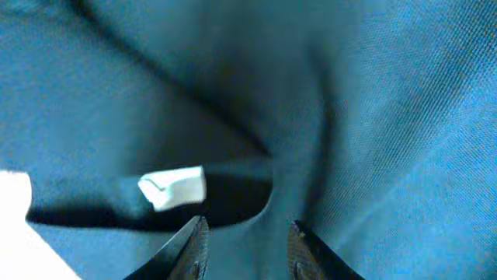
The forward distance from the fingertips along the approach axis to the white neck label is 35 millimetres.
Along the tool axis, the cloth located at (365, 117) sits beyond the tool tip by 30 millimetres.
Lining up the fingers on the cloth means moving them 50 millimetres right and 34 millimetres up.
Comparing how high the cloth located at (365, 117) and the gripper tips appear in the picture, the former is higher.
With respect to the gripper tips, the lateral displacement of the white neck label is 39 millimetres left.
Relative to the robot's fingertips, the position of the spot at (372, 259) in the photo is lower.
